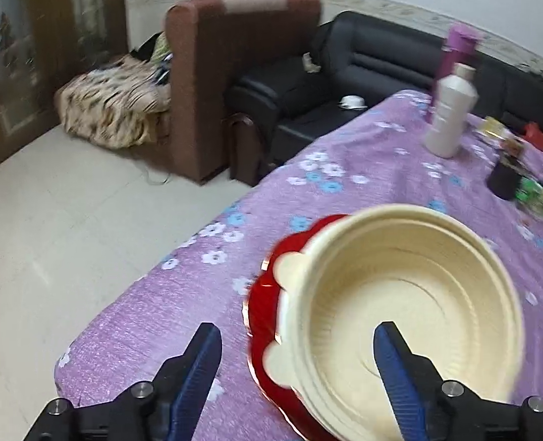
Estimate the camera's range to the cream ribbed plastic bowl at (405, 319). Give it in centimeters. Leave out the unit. 18.8
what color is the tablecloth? purple with a floral print
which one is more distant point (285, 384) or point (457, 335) point (457, 335)
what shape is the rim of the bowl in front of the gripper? The rim is round, with small rounded tabs sticking out at the side.
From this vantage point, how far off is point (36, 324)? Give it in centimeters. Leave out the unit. 98.5
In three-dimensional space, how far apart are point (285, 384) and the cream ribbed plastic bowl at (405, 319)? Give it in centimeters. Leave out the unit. 10.3
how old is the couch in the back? can't tell its age from the photo
